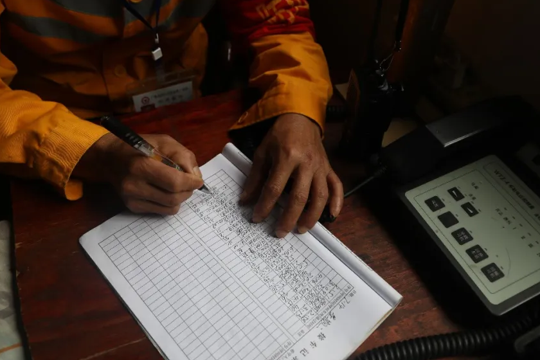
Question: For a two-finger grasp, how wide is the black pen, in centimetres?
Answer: 1.0 cm

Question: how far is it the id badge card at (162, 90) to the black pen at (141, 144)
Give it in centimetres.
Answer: 21.4 cm

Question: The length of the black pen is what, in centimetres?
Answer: 12.6 cm

